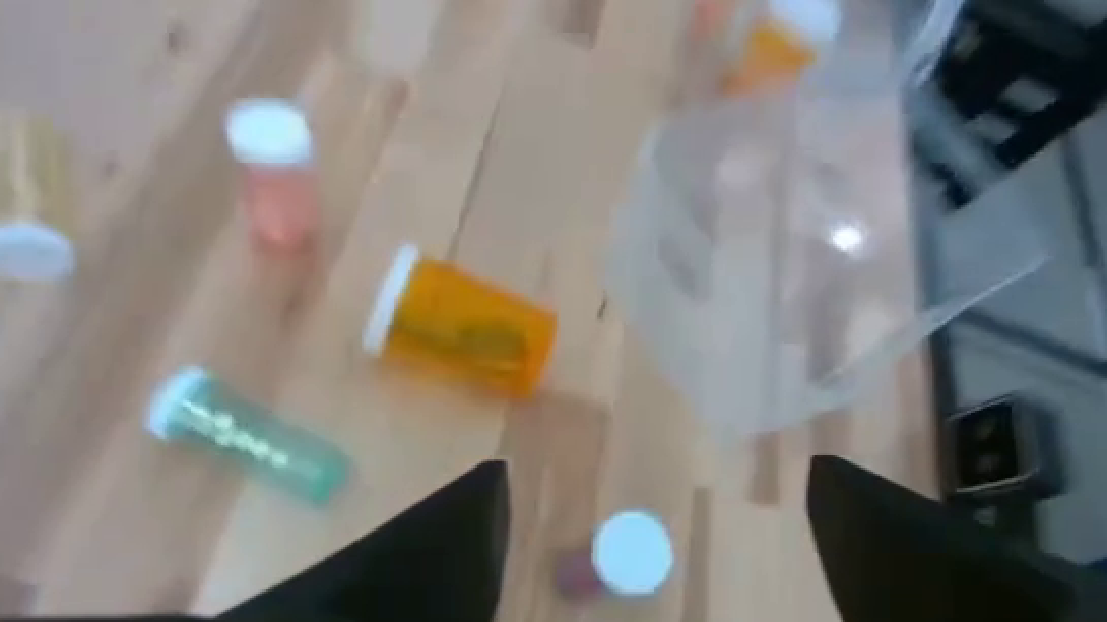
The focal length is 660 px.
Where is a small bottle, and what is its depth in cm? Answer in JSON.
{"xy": [271, 139], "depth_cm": 22.8}
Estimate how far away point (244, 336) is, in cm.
26.0
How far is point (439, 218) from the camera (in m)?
0.31
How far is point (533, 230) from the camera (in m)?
0.33
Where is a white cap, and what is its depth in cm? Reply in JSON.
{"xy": [632, 539], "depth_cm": 21.4}
